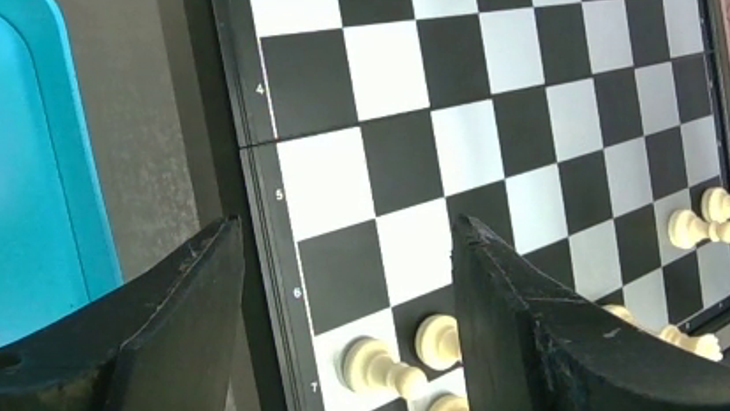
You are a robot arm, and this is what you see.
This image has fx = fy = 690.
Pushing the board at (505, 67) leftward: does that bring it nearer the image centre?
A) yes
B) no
A)
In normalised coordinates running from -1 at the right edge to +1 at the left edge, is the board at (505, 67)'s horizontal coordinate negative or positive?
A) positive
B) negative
B)
